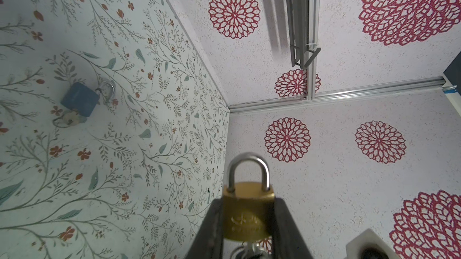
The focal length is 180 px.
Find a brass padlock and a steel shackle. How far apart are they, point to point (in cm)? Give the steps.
Brass padlock: pixel (247, 197), depth ≈ 8.1 cm
Steel shackle: pixel (266, 183), depth ≈ 8.8 cm
Difference in the image plane ≈ 0.9 cm
Depth difference = 8.8 − 8.1 = 0.7 cm
Distance = √(difference in the image plane² + depth difference²) = √(0.9² + 0.7²) = 1.1 cm
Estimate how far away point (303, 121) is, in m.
0.854
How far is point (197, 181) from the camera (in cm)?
56.9
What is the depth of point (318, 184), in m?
0.703
